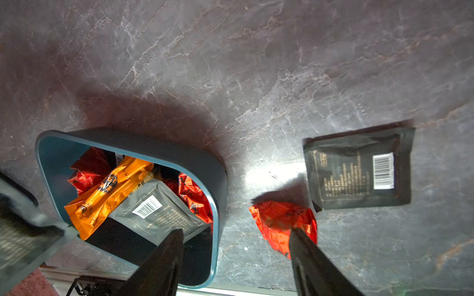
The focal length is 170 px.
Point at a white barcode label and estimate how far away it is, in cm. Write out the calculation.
Pixel: (384, 177)
Opposite edges: (383, 154), (384, 189)
Size in the image = √((384 - 383)² + (189 - 154)²) = 35 px
True size ≈ 3.5 cm
Distance = focal length × true size / size in the image = 170 × 3.5 / 35 = 17.0 cm
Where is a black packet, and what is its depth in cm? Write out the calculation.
Pixel: (358, 162)
Opposite edges: (357, 130), (368, 206)
Size in the image = √((368 - 357)² + (206 - 130)²) = 77 px
True size ≈ 7.9 cm
Distance = focal length × true size / size in the image = 170 × 7.9 / 77 = 17.4 cm
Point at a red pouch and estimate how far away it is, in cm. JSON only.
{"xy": [92, 168], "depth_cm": 23.7}
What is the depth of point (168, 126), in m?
0.218
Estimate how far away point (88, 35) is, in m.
0.208
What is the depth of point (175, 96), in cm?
20.2
